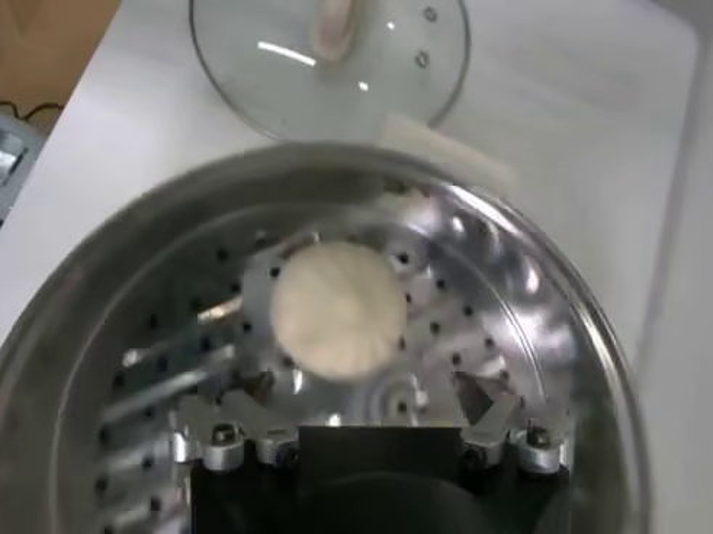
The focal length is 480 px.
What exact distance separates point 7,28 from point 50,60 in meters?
0.120

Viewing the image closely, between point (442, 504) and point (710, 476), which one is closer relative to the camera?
point (442, 504)

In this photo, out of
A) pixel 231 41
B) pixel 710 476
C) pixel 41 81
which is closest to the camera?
pixel 710 476

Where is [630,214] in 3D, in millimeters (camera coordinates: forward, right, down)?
(514, 293, -57)

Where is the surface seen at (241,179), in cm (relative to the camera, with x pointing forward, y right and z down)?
(25.0, -6.1, -4.7)

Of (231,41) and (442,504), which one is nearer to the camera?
(442,504)

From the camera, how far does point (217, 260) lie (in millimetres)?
267

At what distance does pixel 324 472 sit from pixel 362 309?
0.391 ft

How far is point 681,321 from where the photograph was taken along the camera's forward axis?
45.2cm

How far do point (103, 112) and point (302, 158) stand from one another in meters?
0.289

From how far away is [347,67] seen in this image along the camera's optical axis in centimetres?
47.7

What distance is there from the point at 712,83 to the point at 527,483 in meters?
0.577

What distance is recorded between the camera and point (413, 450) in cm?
15.4

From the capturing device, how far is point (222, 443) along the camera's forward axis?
14.1cm

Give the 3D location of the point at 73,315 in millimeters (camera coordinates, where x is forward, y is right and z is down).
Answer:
(239, -146, 25)

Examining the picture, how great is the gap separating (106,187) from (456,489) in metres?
0.403

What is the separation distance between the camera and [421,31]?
500 millimetres

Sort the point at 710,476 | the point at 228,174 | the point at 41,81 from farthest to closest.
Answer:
the point at 41,81 > the point at 710,476 > the point at 228,174

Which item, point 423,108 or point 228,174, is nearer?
point 228,174

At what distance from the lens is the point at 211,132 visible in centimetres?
44.4

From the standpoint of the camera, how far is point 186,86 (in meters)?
0.448

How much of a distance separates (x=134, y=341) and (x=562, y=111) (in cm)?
48.1

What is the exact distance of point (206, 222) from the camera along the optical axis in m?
0.259
